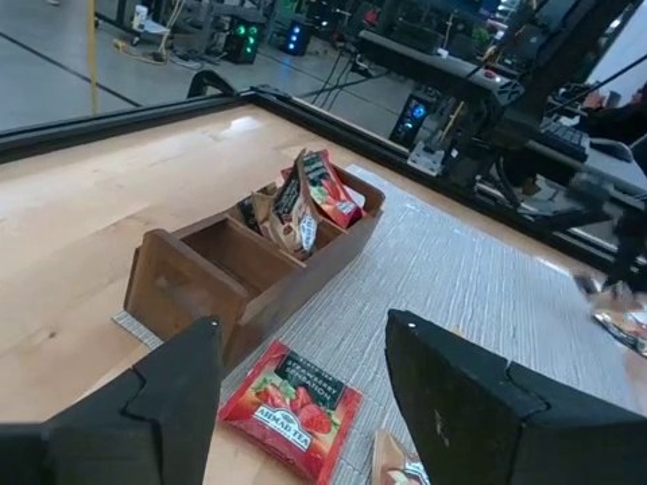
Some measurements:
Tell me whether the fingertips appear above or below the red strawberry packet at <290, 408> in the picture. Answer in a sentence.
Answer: In the picture, the fingertips are above the red strawberry packet at <290, 408>.
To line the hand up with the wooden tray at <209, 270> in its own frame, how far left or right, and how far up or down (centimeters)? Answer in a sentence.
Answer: The in-plane displacement from the gripper axis to the wooden tray at <209, 270> amounts to 3.8 centimeters left and 3.9 centimeters down.
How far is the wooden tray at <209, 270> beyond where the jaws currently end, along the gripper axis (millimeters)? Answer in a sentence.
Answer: For the fingertips to be even with the wooden tray at <209, 270>, the arm must advance 125 millimeters.
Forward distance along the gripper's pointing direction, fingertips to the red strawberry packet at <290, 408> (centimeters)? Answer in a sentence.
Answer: The fingertips would come level with the red strawberry packet at <290, 408> after a forward move of 10.6 centimeters.
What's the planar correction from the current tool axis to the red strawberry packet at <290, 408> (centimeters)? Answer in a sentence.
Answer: The sideways and vertical offset from the gripper's axis to the red strawberry packet at <290, 408> is 0.7 centimeters right and 11.6 centimeters down.
